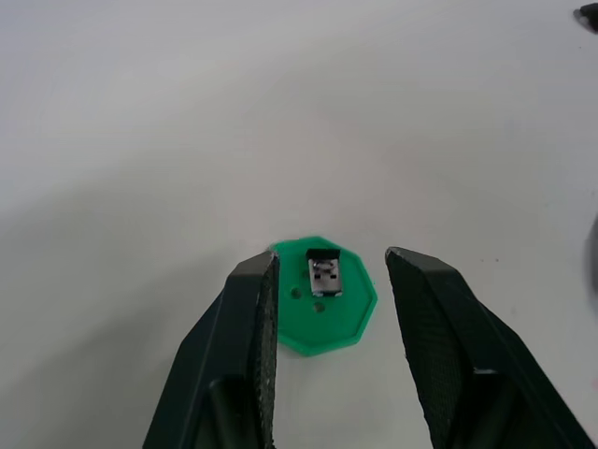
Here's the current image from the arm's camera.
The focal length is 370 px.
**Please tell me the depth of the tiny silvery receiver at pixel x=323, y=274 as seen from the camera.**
around 14.2 centimetres

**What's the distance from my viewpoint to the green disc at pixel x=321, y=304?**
around 13.8 centimetres

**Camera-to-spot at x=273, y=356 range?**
around 8.4 centimetres

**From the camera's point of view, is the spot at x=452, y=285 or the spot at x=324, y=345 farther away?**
the spot at x=324, y=345

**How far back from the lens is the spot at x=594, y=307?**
around 15.4 centimetres

